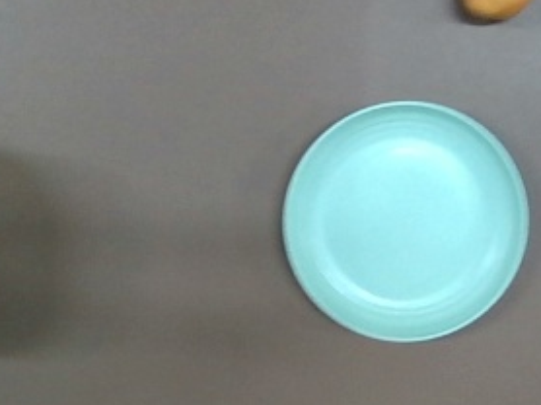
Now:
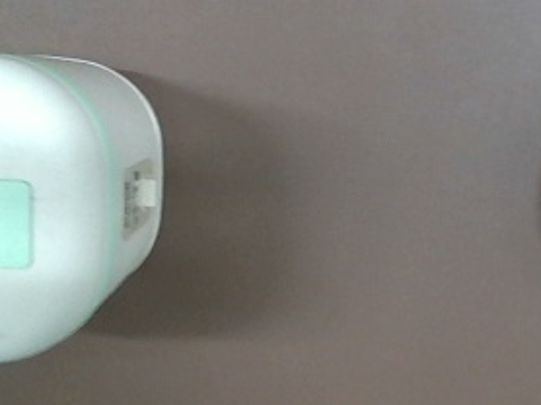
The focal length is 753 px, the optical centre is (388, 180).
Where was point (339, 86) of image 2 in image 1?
[94, 135]
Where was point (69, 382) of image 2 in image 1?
out of view
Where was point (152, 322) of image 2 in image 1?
out of view
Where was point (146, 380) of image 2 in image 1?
out of view
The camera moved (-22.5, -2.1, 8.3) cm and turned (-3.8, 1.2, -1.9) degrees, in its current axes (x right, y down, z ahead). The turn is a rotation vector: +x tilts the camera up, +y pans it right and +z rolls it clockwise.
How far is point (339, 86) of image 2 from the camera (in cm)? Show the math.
In image 1: (94, 135)
Lens distortion: small
With the camera's turn undone = (94, 135) rotated by (3.8, -1.2, 1.9) degrees = (76, 74)
Shift in x = 76 - 339 = -263 px
Pixels from centre = 76 - 388 = -312 px
Depth = (focal length * move right - pixels from centre * move ahead) / shift = (753 * (-22.5) - (-312) * 8.3) / (-263) = (-16942.5 - (-2589.6)) / (-263) = -14352.9 / (-263) = 54.6 cm
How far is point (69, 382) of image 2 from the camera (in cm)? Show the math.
In image 1: out of view, so can't triangulate
Estimated depth ≈ 56.9 cm
